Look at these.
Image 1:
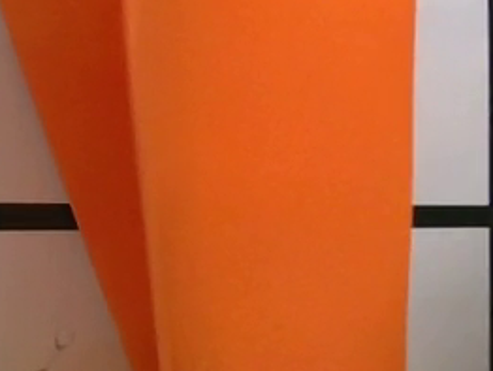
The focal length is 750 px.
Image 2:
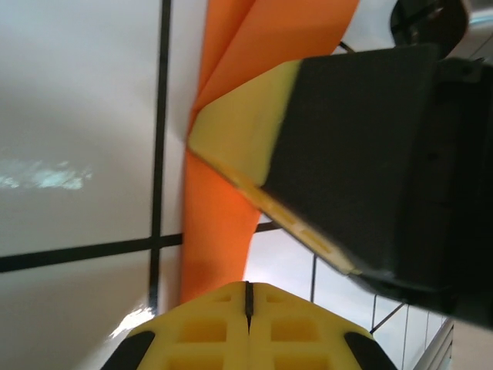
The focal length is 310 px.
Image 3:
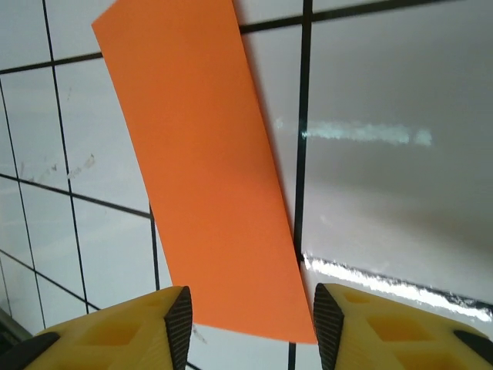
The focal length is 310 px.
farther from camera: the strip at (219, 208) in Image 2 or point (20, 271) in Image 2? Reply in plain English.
My answer is the strip at (219, 208) in Image 2.

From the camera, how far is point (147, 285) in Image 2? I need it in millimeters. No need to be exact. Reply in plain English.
About 97 mm from the camera.

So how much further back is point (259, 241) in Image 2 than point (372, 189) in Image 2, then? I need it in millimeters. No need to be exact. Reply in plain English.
I'd say 68 mm.

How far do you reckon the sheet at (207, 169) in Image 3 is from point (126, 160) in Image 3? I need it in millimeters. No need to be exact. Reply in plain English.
Just about 69 mm.

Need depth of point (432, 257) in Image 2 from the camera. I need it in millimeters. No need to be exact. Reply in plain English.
68 mm or so.

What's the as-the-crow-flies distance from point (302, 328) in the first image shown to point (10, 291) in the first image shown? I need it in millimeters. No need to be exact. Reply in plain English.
48 mm

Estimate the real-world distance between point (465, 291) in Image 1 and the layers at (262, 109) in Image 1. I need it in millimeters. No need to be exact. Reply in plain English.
I'd say 51 mm.

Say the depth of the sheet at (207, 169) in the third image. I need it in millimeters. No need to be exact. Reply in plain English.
The sheet at (207, 169) in the third image sits about 160 mm away.

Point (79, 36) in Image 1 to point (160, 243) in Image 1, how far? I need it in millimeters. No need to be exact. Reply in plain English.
I'd say 34 mm.

